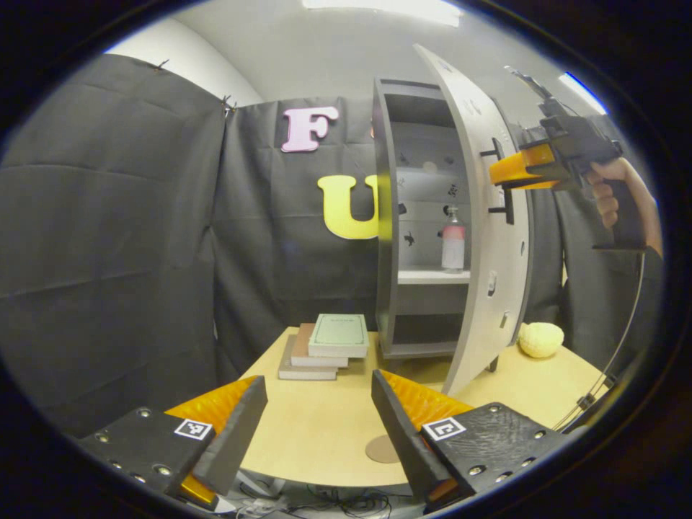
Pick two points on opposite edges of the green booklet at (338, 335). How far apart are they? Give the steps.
Physical span ≈ 17.8 cm
Opposite edges: (311, 335), (368, 336)
Span in pixels = √((368 - 311)² + (336 - 335)²) = 57 px
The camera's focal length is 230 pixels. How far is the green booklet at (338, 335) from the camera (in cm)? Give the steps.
Distance from the camera = focal length × physical span / span in pixels = 230 × 17.8 / 57 = 71.8 cm
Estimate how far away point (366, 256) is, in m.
0.953
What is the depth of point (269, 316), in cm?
104.9
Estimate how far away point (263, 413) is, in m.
0.435
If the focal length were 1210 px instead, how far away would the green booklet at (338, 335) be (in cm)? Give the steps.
Distance from the camera = focal length × physical span / span in pixels = 1210 × 17.8 / 57 = 377.9 cm
